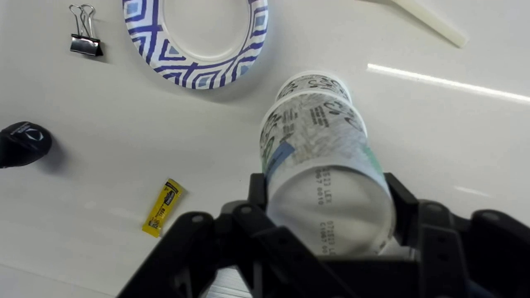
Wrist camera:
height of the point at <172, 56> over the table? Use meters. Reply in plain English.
Its height is 0.016 meters.

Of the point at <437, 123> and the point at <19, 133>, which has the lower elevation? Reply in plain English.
It's the point at <437, 123>.

